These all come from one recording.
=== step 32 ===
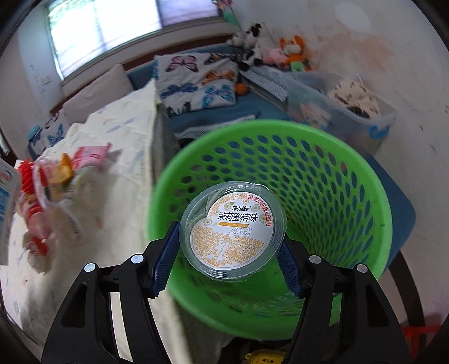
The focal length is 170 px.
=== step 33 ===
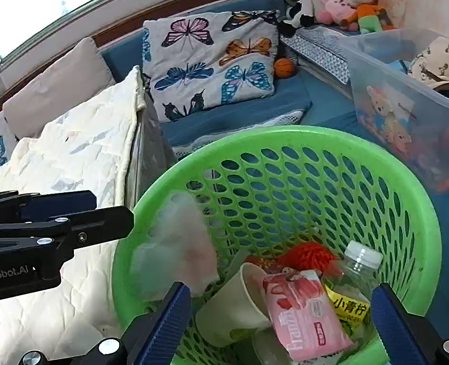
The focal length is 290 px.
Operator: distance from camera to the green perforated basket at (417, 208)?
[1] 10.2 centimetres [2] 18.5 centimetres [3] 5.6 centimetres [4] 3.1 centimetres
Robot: [2] 18.5 centimetres
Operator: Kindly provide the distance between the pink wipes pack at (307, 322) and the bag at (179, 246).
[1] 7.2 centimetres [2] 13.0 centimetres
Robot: [2] 13.0 centimetres
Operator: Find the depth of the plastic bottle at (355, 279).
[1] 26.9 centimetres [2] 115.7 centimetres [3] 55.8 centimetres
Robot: [1] 26.9 centimetres
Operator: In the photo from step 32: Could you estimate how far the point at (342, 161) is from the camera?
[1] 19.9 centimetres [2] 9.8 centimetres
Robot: [1] 19.9 centimetres
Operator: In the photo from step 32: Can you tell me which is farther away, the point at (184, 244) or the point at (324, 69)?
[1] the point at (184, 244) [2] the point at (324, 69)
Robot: [2] the point at (324, 69)
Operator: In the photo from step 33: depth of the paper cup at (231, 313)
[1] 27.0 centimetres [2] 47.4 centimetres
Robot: [1] 27.0 centimetres
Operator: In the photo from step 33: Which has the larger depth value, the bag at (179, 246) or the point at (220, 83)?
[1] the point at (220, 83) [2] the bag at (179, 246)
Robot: [1] the point at (220, 83)
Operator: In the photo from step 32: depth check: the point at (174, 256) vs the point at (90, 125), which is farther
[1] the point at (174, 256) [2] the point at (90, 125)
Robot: [2] the point at (90, 125)
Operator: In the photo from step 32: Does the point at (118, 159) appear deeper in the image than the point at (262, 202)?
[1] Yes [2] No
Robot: [1] Yes
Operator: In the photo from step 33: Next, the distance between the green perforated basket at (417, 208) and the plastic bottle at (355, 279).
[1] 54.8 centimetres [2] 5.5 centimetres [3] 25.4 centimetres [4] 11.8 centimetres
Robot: [4] 11.8 centimetres
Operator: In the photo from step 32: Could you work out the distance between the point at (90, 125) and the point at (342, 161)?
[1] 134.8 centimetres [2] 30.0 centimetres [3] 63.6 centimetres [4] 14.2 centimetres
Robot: [3] 63.6 centimetres
